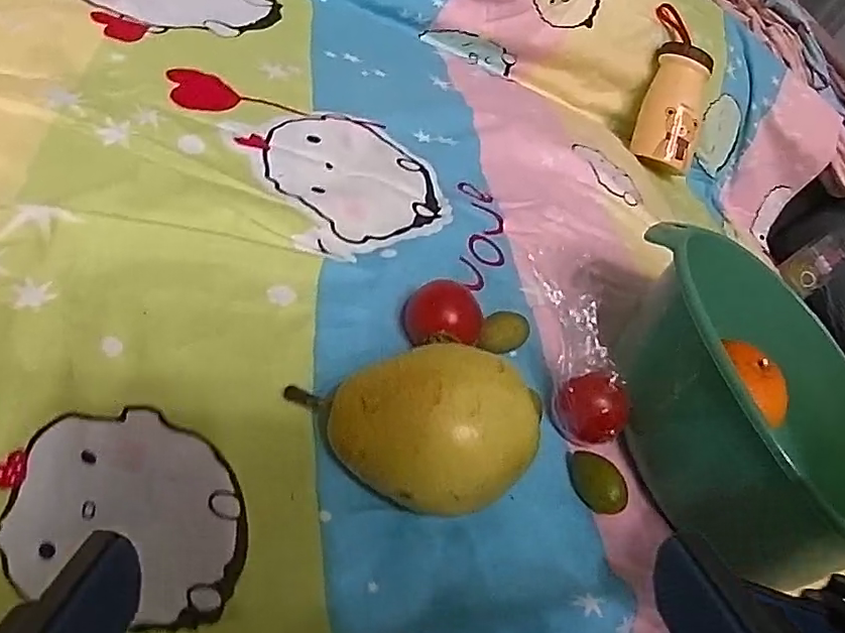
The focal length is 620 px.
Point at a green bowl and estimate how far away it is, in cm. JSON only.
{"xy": [803, 500], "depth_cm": 19.6}
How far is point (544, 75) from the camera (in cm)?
57.4
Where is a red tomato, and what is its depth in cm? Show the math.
Position in the image: (444, 308)
Edge pixels: (402, 312), (481, 311)
Span in pixels = sqrt((481 - 402)^2 + (312 - 311)^2) = 79 px
Real span ≈ 3.2 cm
Distance from the camera = focal length * real span / span in pixels = 620 * 3.2 / 79 = 25.1 cm
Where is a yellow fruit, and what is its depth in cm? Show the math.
Position in the image: (439, 426)
Edge pixels: (362, 482), (516, 370)
Span in pixels = sqrt((516 - 362)^2 + (482 - 370)^2) = 190 px
Real span ≈ 5.8 cm
Distance from the camera = focal length * real span / span in pixels = 620 * 5.8 / 190 = 18.9 cm
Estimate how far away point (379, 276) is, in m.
0.264
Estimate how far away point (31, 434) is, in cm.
14.8
